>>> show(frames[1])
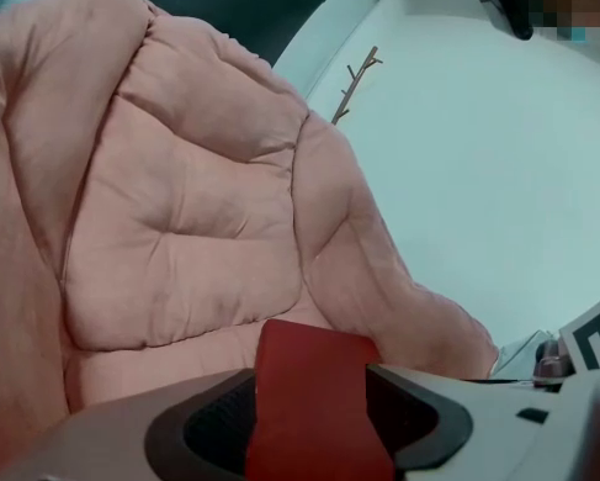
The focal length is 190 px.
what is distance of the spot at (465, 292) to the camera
0.63 m
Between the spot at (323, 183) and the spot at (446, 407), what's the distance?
0.39 m
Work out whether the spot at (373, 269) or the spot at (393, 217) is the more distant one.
the spot at (393, 217)
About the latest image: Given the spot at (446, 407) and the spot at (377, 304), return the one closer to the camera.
the spot at (446, 407)
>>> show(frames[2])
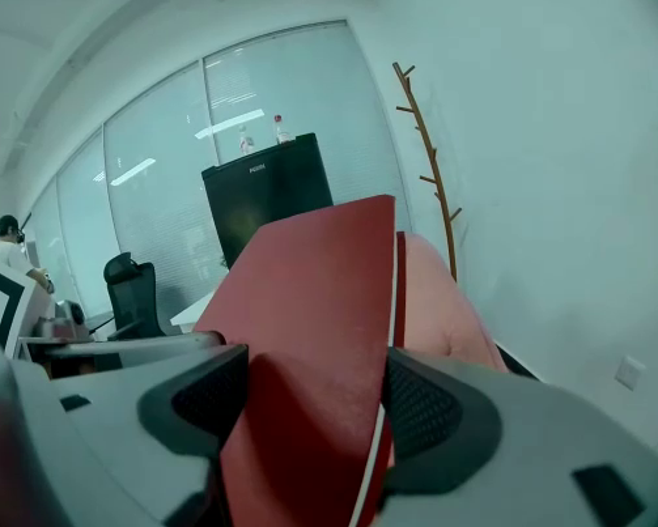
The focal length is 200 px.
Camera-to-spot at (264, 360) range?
0.10 m
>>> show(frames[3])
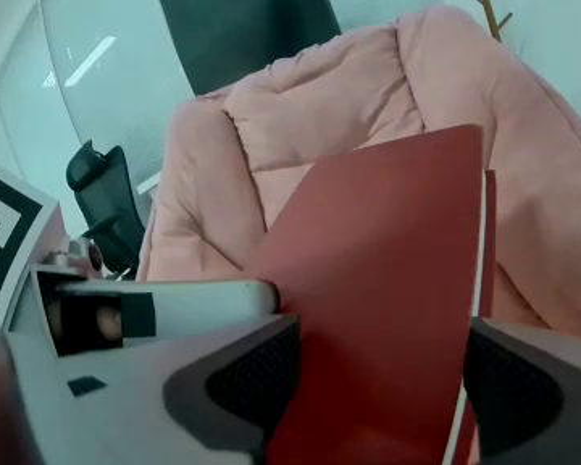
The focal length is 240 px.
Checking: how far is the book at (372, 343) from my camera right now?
0.09 m
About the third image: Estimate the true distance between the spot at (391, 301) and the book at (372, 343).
0.02 m
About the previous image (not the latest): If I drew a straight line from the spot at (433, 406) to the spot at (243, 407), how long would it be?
0.08 m
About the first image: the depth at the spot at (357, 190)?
0.39 m
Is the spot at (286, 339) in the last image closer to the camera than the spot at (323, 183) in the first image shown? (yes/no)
yes
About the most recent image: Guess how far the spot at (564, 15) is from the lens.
0.25 m
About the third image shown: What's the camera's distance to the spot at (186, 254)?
0.38 m
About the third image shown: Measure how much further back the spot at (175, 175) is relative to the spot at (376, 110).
0.06 m
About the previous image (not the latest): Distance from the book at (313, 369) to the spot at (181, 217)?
1.42 m
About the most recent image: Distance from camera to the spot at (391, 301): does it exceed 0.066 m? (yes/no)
yes
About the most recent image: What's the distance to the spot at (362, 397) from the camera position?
0.08 m
